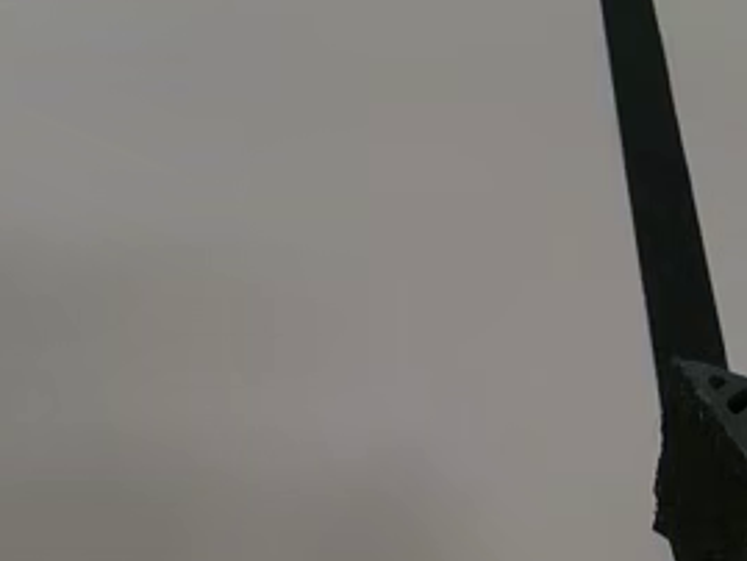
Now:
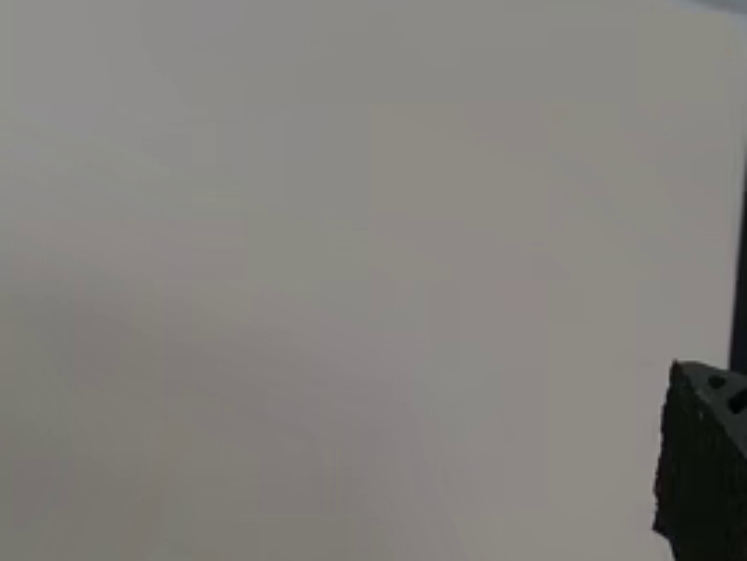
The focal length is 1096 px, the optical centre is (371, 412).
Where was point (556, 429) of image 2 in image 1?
[482, 350]
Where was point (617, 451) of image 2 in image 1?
[547, 355]
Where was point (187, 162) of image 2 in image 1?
[69, 203]
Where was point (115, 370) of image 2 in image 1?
[39, 407]
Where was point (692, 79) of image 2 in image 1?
[539, 5]
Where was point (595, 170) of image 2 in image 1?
[464, 110]
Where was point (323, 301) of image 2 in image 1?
[228, 293]
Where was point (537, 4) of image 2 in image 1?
out of view
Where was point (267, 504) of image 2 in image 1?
[215, 490]
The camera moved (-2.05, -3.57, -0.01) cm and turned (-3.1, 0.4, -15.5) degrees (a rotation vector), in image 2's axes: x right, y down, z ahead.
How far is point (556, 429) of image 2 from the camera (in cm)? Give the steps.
Same point in image 1: (482, 350)
Lens distortion: small
Corrected for the turn = (482, 350) rotated by (3.1, -0.4, 15.5) degrees = (495, 322)
Shift in y = 322 − 429 = -107 px
Pixels from centre = 322 − 412 = -90 px
Depth = (focal length × move down − pixels from centre × move ahead) / shift = (1096 × (-3.57) − (-90) × (-0.01)) / (-107) = (-3912.72 − 0.9) / (-107) = -3913.62 / (-107) = 36.6 cm
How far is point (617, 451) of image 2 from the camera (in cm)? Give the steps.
Same point in image 1: (547, 355)
Lens distortion: small
Corrected for the turn = (547, 355) rotated by (3.1, -0.4, 15.5) degrees = (557, 344)
Shift in y = 344 − 451 = -107 px
Pixels from centre = 344 − 412 = -68 px
Depth = (focal length × move down − pixels from centre × move ahead) / shift = (1096 × (-3.57) − (-68) × (-0.01)) / (-107) = (-3912.72 − 0.68) / (-107) = -3913.4 / (-107) = 36.6 cm
